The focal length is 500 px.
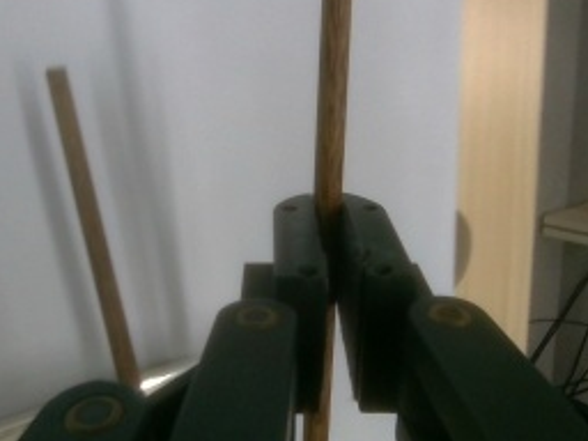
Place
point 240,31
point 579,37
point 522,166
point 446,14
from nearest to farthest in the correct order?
point 240,31 < point 446,14 < point 522,166 < point 579,37

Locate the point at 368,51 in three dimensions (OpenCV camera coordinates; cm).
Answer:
(2.8, -6.3, 18.6)

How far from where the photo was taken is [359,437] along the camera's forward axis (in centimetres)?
22.1

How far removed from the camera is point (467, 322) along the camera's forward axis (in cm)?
6.8

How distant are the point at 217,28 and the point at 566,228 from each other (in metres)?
1.53

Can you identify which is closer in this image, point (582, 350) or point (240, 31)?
point (240, 31)

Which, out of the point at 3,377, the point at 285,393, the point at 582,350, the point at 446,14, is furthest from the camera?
the point at 582,350

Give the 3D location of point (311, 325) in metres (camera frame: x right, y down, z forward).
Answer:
(0.003, 0.016, 0.078)

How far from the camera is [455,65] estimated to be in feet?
0.70

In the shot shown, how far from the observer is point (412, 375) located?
0.07 metres

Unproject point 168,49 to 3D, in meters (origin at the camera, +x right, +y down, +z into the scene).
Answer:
(-0.037, -0.051, 0.145)

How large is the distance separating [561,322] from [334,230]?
5.833ft

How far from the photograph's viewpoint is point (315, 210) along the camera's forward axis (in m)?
0.10

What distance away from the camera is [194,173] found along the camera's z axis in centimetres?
15.6

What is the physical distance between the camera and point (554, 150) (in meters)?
1.49

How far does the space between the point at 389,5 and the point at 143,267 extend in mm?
131

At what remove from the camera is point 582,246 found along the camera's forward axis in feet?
5.40

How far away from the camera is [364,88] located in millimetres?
188

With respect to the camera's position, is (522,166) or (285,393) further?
(522,166)

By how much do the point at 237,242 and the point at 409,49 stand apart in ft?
0.34

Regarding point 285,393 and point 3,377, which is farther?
point 3,377

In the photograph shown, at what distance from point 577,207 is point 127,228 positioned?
5.495 feet
